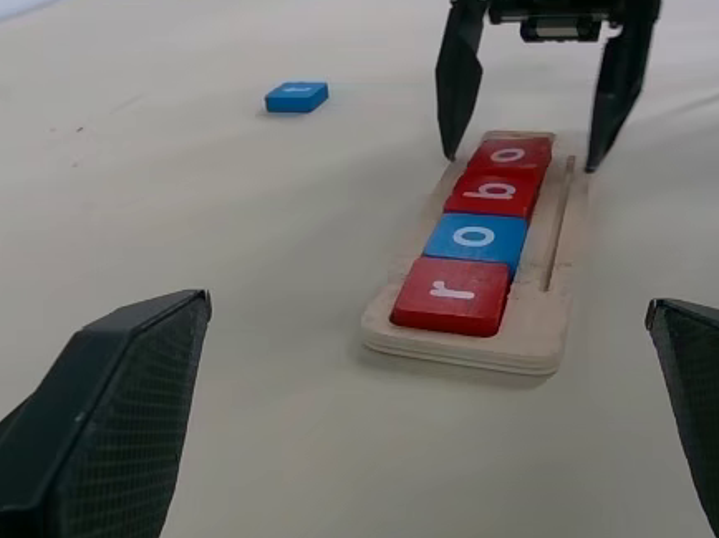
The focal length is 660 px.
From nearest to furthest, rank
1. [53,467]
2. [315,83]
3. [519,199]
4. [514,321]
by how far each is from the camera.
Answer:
[53,467]
[514,321]
[519,199]
[315,83]

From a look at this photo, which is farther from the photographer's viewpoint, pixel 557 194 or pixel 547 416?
pixel 557 194

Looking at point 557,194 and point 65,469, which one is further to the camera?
point 557,194

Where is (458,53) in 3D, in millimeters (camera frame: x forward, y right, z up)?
(263, 41, 89)

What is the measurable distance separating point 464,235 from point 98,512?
169 mm

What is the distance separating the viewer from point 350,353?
19.2 cm

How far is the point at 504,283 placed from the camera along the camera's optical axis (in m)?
0.19

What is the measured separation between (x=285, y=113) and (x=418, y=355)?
9.47 inches

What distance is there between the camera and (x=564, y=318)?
0.18 m

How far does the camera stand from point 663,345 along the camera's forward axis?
0.315 feet

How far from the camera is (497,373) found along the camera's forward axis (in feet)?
0.57

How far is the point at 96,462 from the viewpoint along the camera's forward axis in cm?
6.3

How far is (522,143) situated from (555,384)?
0.434 ft

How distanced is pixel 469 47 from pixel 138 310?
8.59 inches

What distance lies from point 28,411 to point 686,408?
8.2 cm

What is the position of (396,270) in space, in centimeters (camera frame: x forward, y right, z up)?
(20.9, 1.2, -0.1)

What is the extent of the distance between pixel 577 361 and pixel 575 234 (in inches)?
2.25

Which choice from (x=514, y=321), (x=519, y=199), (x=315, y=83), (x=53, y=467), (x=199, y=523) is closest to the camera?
(x=53, y=467)

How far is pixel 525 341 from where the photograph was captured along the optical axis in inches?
6.81

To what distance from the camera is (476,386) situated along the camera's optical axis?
0.17 m

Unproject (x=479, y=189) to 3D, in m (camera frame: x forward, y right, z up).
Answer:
(0.244, 0.046, 0.030)

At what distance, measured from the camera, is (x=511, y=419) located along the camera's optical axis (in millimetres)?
161

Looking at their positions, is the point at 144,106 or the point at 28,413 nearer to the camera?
the point at 28,413
